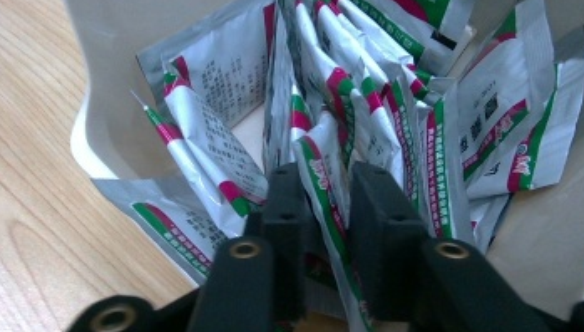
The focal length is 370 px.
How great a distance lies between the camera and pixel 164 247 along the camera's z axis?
107 millimetres

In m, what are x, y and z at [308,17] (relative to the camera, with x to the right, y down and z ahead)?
(0.007, -0.059, 0.146)

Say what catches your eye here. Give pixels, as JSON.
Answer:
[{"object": "open box", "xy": [573, 228]}]

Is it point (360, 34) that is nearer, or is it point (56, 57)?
point (360, 34)

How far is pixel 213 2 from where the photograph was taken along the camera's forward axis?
137mm

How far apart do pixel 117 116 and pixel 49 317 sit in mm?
86

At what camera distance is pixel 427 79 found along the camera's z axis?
5.62 inches

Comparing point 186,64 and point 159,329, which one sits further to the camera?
point 186,64

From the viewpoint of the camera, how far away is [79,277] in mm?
152

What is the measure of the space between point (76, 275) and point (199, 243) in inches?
3.16

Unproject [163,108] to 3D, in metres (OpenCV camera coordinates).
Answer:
(-0.047, -0.021, 0.134)

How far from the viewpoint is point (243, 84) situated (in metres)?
0.174

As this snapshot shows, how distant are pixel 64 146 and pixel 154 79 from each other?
0.271ft

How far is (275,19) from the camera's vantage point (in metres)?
0.156

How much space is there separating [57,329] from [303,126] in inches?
4.94

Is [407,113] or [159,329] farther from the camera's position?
[407,113]

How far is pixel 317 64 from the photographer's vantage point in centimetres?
13.7

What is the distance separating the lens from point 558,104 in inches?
4.93
